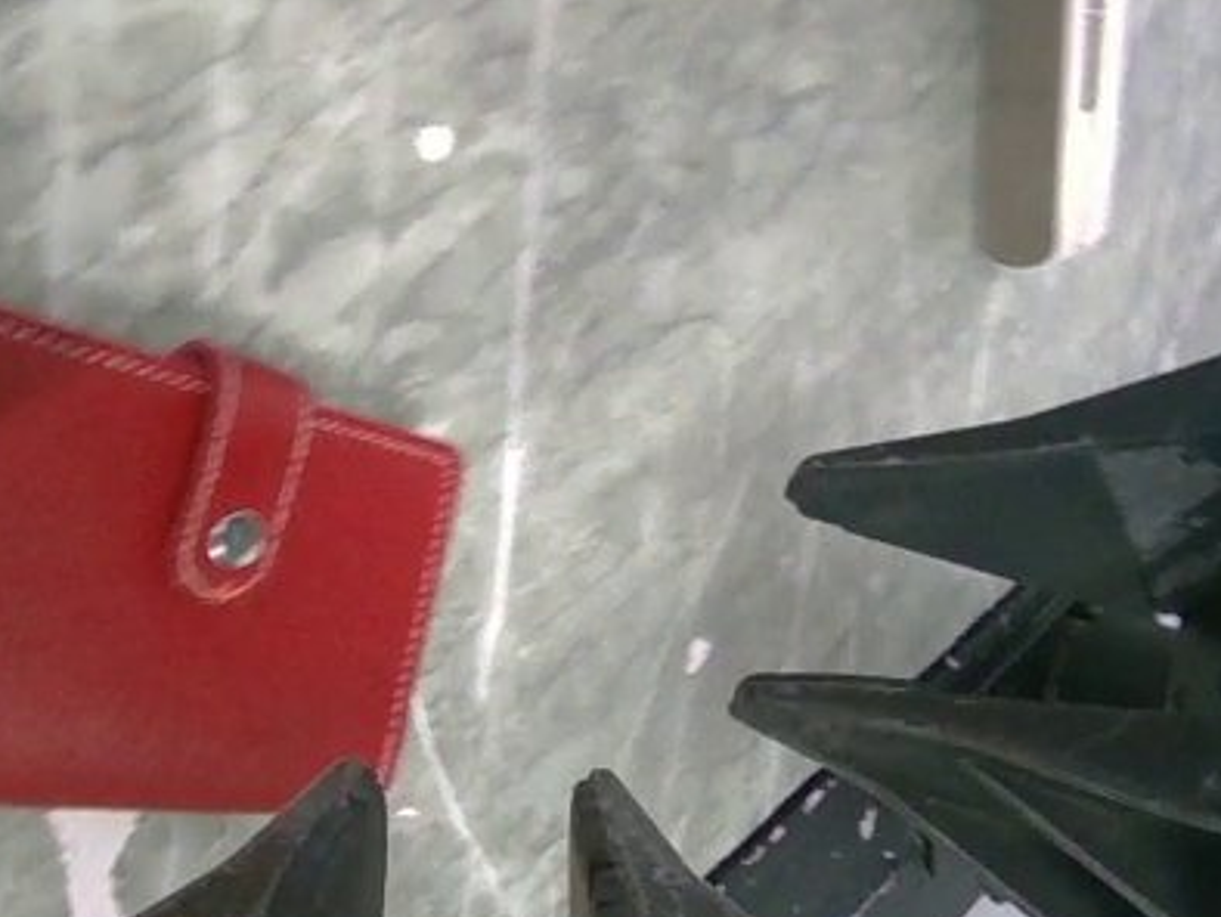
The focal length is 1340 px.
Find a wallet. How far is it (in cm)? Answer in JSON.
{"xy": [144, 568], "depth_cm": 21.7}
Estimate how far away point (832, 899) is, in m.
0.453
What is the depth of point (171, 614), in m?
0.223
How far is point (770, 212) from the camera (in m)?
0.337
